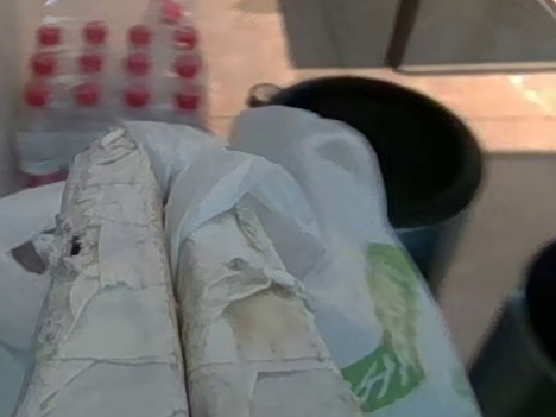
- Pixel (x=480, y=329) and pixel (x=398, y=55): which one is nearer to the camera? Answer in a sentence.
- Pixel (x=480, y=329) is nearer the lens.
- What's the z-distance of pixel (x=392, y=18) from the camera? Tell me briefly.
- 150.2 centimeters from the camera.
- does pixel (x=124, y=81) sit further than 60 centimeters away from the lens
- yep
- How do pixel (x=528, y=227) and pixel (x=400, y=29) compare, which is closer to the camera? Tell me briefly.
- Pixel (x=528, y=227), it seems.
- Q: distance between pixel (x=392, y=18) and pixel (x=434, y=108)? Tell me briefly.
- ~75.5 centimeters
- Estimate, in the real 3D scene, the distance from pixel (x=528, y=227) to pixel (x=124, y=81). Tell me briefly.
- About 58.3 centimeters, straight-line.
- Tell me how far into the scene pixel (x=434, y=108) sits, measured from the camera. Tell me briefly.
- Around 79.4 centimeters.
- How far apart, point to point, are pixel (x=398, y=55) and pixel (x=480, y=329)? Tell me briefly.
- roughly 53.8 centimeters
